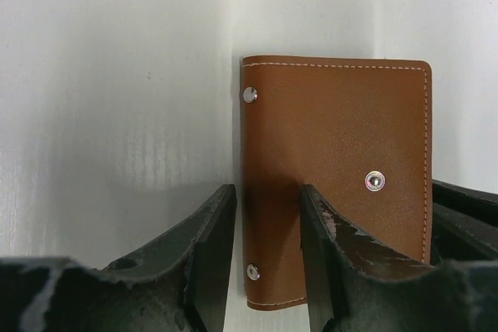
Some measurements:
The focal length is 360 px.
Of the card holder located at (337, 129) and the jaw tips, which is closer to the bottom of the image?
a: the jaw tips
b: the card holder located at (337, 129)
a: the jaw tips
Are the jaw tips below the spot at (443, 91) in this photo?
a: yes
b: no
a: yes
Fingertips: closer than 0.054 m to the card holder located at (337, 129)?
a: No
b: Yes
b: Yes
